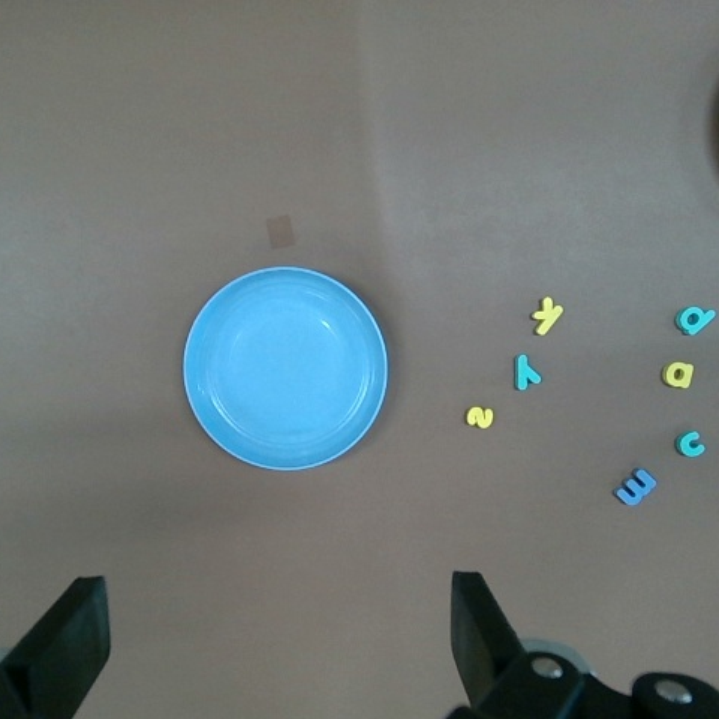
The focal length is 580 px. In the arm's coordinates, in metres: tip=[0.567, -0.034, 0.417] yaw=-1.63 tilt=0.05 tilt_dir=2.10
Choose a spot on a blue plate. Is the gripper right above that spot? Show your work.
Blue plate: at (286, 358)
Spot straight below the gripper: (325, 380)
Gap right in the image ≈ -0.037 m
Gap up in the image ≈ 0.023 m
Image right, in the arm's axes = (cos(yaw), sin(yaw)) = (cos(-1.63), sin(-1.63)) = (-0.059, -0.998)
Image up, in the arm's axes = (-sin(yaw), cos(yaw)) = (0.998, -0.059)
Move = gap right * image right + gap up * image up = -0.037 * (-0.059, -0.998) + 0.023 * (0.998, -0.059) = (0.025, 0.036) m
Goal = tip + move = (0.567, -0.034) + (0.025, 0.036) = (0.592, 0.002) m
Length of the move = sqrt(0.025^2 + 0.036^2) = 0.044 m
Lined up (within 0.02 m)? 0.044 >= 0.02, so no
